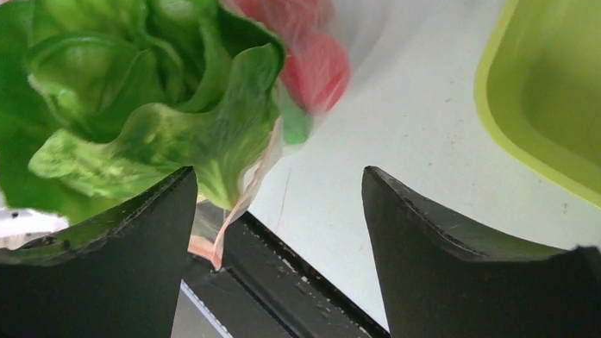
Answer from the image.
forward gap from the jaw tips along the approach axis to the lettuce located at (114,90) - 2.2 cm
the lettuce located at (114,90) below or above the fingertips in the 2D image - above
